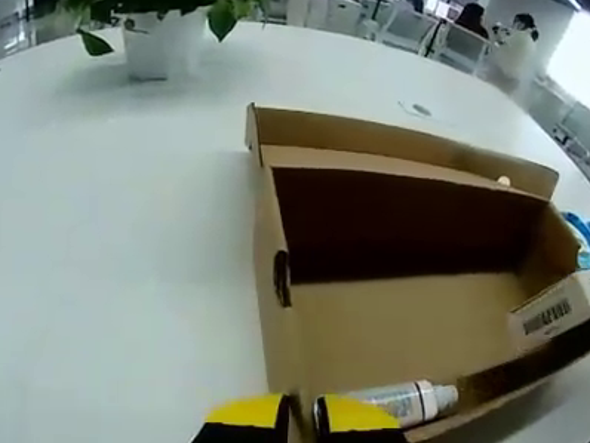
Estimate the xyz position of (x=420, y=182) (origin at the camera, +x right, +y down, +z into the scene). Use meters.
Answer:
(0.088, -0.028, 0.207)

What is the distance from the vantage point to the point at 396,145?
0.355 metres

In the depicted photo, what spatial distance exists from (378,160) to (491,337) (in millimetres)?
219

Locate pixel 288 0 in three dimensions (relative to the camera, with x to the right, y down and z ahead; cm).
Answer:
(-7.6, -198.3, 228.1)

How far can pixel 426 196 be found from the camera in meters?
0.216

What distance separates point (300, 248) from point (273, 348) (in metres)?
0.091

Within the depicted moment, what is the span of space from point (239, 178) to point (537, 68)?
4899 mm

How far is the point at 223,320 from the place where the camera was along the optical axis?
0.673 ft

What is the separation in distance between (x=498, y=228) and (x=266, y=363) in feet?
0.806

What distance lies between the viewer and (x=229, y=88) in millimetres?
459

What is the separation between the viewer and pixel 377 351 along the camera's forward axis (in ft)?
0.663

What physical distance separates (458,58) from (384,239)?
3.044 m

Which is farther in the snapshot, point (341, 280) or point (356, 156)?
point (356, 156)

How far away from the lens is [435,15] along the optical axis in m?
2.713

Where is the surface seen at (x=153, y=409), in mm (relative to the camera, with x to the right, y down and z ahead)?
(-89, 114, 153)

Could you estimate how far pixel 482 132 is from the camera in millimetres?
565

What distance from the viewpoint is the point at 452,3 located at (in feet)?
8.369

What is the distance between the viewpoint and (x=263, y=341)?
19.5 centimetres

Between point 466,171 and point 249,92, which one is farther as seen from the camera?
point 249,92

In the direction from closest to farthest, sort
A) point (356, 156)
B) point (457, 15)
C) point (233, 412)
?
point (233, 412), point (356, 156), point (457, 15)

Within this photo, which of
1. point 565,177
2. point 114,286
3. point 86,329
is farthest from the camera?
point 565,177

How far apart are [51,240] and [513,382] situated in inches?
16.69

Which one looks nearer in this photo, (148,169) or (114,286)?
(114,286)
